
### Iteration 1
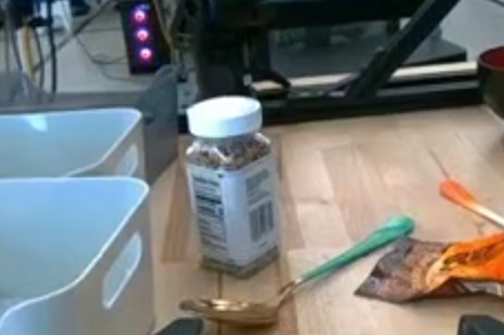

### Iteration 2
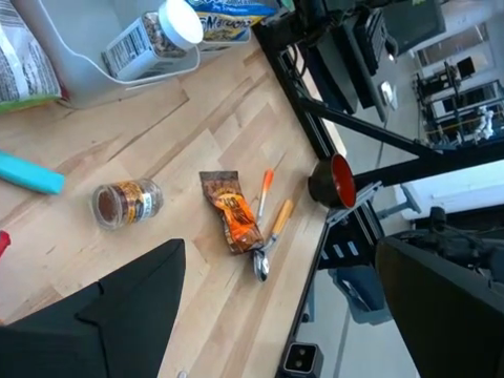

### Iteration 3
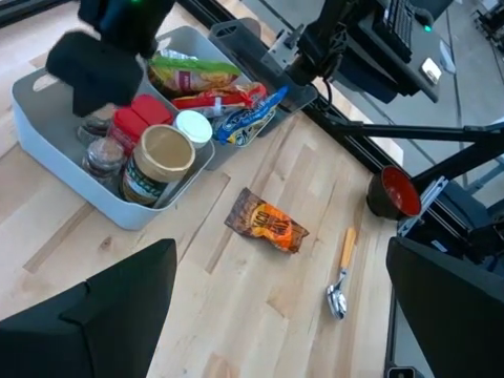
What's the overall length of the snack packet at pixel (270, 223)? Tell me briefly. Estimated 0.116 m.
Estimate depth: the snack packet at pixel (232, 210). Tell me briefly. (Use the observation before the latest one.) Close to 0.458 m.
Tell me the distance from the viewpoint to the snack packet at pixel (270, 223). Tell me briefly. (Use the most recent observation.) Somewhere near 0.513 m.
